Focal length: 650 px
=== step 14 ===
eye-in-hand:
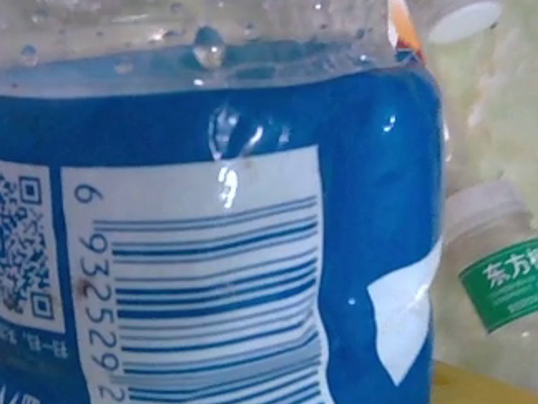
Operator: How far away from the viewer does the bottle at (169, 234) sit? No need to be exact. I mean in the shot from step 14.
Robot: 5 centimetres.
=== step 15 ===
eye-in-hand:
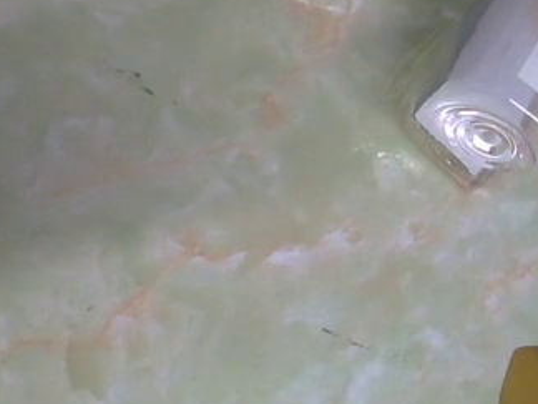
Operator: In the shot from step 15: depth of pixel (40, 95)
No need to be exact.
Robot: 22 centimetres.
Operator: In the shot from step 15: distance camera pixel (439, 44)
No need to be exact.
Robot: 30 centimetres.
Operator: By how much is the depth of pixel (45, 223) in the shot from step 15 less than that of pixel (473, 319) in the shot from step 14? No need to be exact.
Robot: 10 centimetres.
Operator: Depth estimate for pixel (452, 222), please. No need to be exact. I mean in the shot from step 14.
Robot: 31 centimetres.
